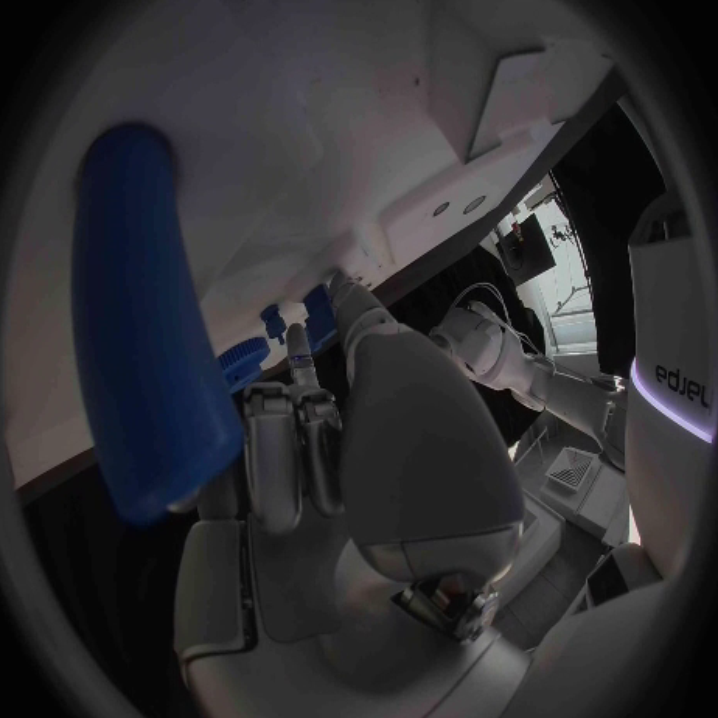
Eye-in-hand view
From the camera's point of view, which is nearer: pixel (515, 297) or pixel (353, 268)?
Pixel (353, 268).

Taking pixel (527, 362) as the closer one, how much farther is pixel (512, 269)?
0.92 metres.

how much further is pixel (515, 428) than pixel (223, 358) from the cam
1.11 metres.

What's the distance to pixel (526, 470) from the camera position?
2.22 metres.

